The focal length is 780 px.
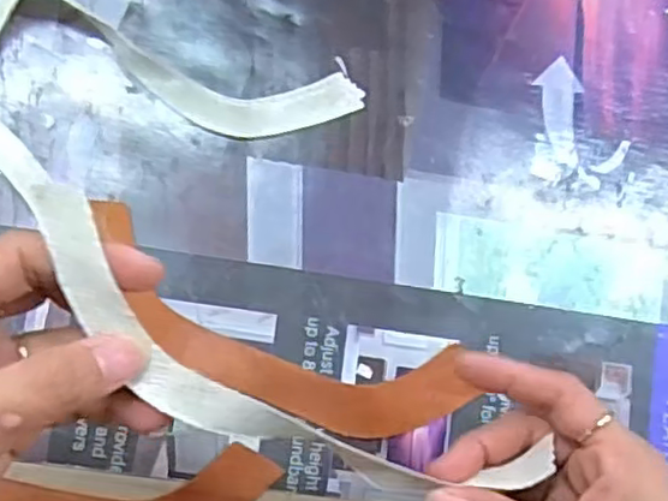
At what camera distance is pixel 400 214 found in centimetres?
38.5

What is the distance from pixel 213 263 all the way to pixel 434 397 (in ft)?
0.406

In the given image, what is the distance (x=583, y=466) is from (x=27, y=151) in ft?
0.909

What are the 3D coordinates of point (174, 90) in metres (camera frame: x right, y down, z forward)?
(-0.075, -0.074, 0.372)

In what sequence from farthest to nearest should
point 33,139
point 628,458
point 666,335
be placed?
point 666,335 → point 33,139 → point 628,458

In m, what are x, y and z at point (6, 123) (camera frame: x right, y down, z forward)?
(-0.152, -0.058, 0.362)

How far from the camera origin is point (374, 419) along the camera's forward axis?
36.7 cm

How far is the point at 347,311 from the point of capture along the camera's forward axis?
0.374 meters

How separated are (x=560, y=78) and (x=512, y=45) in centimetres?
3.0

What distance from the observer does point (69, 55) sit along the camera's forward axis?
0.372m

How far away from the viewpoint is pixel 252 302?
369 millimetres

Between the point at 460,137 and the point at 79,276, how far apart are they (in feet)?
0.731

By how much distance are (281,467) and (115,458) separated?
0.076m

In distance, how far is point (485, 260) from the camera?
389 millimetres

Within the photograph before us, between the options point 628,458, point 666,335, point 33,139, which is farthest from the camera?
point 666,335

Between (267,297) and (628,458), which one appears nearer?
(628,458)

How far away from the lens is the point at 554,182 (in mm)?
399

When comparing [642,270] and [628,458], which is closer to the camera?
[628,458]

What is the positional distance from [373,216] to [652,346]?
156 millimetres

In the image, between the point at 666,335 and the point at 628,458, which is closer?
the point at 628,458

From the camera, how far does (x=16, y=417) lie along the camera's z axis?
207 mm

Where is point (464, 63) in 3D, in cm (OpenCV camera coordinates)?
(6.4, -9.2, 40.2)

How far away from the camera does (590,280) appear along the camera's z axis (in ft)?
1.298
